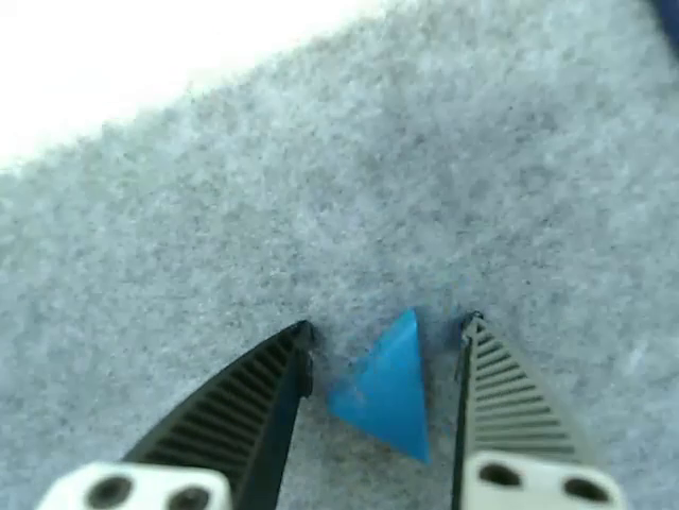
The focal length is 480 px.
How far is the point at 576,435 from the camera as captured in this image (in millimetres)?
81

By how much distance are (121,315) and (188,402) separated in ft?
0.12

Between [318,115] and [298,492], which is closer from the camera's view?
[318,115]

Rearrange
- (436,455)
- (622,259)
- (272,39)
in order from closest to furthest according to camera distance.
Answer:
(272,39) < (622,259) < (436,455)

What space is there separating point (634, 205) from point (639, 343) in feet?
0.13

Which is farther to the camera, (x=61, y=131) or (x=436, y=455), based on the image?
(x=436, y=455)

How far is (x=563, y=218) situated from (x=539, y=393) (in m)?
0.04

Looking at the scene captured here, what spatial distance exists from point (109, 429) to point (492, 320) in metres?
0.11

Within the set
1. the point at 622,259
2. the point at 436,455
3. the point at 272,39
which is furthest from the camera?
the point at 436,455

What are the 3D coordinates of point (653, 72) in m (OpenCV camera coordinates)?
(0.060, -0.035, 0.091)

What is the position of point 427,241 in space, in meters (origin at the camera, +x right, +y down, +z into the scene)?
(0.020, -0.003, 0.108)

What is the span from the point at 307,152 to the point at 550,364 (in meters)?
0.08

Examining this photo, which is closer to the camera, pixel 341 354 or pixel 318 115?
pixel 318 115

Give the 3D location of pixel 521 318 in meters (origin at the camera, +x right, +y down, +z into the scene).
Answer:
(0.045, 0.015, 0.118)

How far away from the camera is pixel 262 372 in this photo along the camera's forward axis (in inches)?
4.10

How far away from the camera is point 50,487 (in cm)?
15.1

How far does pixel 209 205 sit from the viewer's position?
10.4cm

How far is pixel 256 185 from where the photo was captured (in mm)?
102

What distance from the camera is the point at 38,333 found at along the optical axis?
121 millimetres

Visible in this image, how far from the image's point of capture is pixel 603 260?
110 millimetres

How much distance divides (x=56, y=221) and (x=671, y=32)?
13.0cm

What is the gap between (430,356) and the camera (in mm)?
124

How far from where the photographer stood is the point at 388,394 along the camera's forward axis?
11.9 cm
